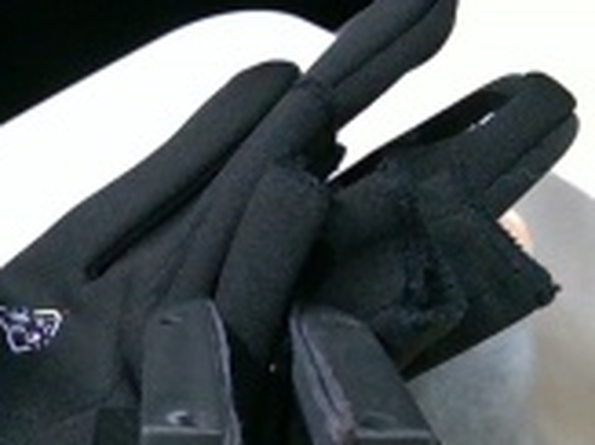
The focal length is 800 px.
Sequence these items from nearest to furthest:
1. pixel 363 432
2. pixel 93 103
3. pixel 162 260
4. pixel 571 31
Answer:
pixel 363 432 → pixel 162 260 → pixel 93 103 → pixel 571 31

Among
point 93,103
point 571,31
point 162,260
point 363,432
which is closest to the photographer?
point 363,432

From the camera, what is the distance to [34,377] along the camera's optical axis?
4.54 inches

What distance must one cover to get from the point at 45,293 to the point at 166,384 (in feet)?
0.188

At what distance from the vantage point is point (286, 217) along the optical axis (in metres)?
0.105

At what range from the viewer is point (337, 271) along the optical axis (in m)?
0.116

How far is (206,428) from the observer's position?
0.236 feet

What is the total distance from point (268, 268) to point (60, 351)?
0.040 m

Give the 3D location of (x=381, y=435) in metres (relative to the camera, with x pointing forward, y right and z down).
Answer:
(0.072, 0.007, 0.019)

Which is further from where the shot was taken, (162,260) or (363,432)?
(162,260)

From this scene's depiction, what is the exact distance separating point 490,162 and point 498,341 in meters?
0.075

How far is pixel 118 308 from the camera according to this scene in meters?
0.126

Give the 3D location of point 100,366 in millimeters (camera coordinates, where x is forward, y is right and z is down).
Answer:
(117, -30, 22)

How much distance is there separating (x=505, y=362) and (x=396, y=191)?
9.4 cm

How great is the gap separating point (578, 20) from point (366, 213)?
1.027 ft

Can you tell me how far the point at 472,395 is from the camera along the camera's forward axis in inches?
7.85

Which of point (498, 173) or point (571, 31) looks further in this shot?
point (571, 31)

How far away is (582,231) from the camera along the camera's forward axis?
19.7 cm

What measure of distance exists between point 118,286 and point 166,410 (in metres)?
0.058

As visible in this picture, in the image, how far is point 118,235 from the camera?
136 millimetres

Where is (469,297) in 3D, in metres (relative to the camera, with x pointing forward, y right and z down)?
(0.116, 0.024, 0.011)

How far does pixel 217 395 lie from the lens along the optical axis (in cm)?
7.8

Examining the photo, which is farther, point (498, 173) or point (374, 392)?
point (498, 173)
